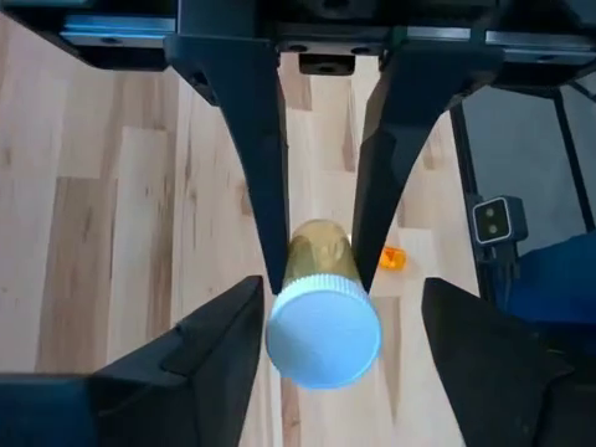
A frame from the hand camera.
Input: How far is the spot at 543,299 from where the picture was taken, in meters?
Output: 0.811 m
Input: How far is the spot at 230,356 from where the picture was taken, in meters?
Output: 0.073 m
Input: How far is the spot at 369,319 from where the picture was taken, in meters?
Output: 0.091 m
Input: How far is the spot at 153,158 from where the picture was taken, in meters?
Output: 0.348 m
